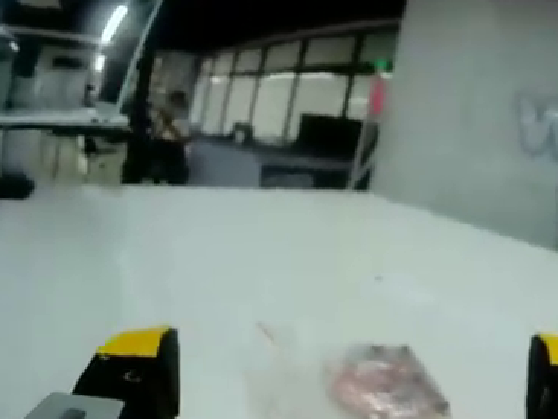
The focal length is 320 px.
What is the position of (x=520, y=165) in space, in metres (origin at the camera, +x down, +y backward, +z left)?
(-0.287, -1.766, -1.651)

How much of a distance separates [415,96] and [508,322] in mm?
2523

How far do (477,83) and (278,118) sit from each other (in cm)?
278.7

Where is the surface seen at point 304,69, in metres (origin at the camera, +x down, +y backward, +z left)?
(-1.845, -3.988, -0.284)

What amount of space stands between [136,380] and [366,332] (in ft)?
0.778

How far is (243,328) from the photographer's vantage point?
10.38 inches

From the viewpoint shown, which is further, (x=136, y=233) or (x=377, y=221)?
(x=377, y=221)

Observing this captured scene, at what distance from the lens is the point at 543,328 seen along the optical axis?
27.2cm

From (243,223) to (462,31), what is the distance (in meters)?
2.610

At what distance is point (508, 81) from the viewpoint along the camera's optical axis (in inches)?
71.07

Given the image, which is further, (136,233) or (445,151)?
(445,151)

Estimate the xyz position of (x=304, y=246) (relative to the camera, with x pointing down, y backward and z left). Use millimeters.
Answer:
(56, -495, -38)

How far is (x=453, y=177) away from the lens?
2180 mm

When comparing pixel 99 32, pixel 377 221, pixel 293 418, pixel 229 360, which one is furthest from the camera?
pixel 99 32

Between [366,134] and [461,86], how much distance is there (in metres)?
0.959

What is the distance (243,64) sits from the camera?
488.5 cm

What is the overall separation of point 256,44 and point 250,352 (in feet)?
17.126

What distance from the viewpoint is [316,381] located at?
0.208 meters

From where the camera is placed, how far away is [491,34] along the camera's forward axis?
1.867 meters

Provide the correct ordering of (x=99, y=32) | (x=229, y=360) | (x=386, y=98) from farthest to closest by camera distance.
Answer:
(x=99, y=32) > (x=386, y=98) > (x=229, y=360)

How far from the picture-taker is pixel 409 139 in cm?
246.1

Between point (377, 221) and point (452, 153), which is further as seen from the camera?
point (452, 153)

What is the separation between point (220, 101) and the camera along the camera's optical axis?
16.976 feet
